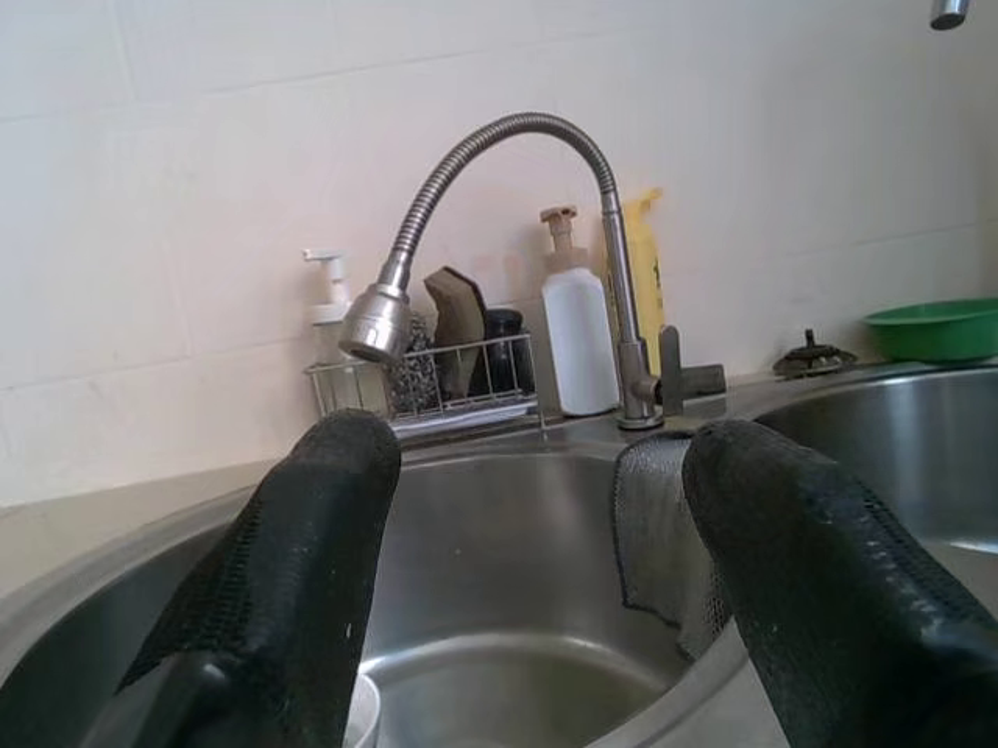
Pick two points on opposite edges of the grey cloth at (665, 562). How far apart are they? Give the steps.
Actual span ~ 14.0 cm
Edges: (637, 442), (687, 655)
Span in the image = sqrt((687 - 637)**2 + (655 - 442)**2) = 219 px
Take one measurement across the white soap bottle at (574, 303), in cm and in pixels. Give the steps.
Actual span ~ 18.5 cm
Edges: (559, 208), (592, 414)
Span in the image = sqrt((592 - 559)**2 + (414 - 208)**2) = 209 px
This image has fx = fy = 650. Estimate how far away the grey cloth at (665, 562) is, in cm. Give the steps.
Depth = focal length * actual span / span in the image = 650 * 14.0 / 219 = 41.6 cm
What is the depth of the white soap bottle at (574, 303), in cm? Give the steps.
Depth = focal length * actual span / span in the image = 650 * 18.5 / 209 = 57.5 cm
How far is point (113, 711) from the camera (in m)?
0.06
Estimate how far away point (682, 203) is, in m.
0.64
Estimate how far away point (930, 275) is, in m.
0.71
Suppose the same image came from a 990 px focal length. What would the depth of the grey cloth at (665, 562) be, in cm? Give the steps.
Depth = focal length * actual span / span in the image = 990 * 14.0 / 219 = 63.3 cm
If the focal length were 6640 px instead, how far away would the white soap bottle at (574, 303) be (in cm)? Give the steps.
Depth = focal length * actual span / span in the image = 6640 * 18.5 / 209 = 587.8 cm
